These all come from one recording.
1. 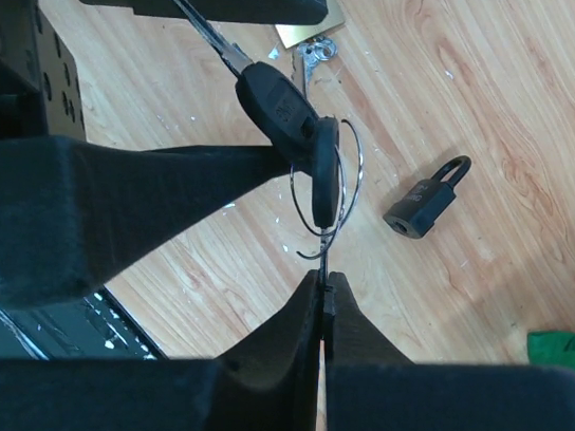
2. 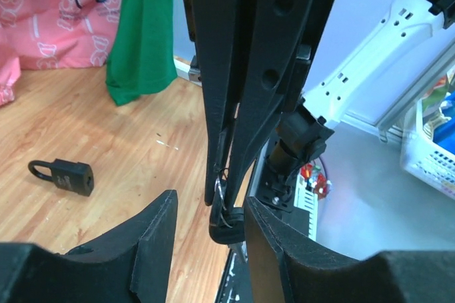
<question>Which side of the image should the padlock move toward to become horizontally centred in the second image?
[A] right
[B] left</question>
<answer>A</answer>
